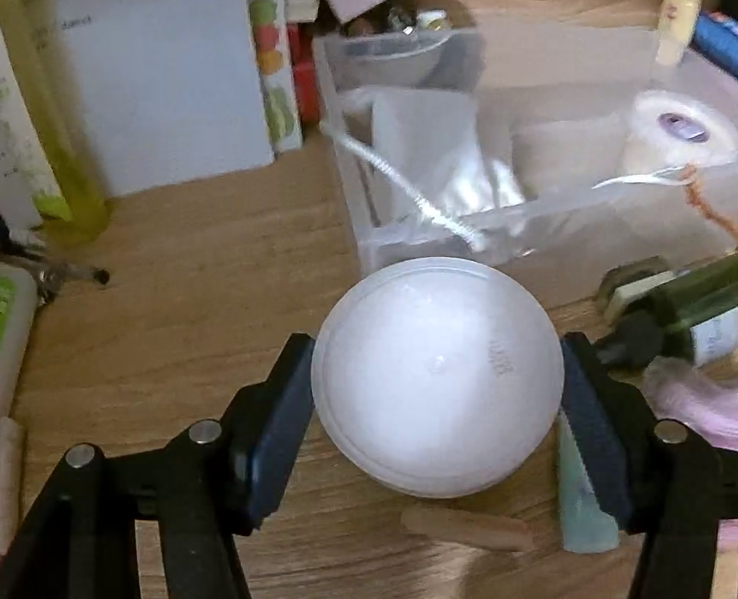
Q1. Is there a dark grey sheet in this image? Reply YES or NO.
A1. NO

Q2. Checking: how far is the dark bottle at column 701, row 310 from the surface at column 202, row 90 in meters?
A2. 0.280 meters

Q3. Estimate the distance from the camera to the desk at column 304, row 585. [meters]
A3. 0.142 meters

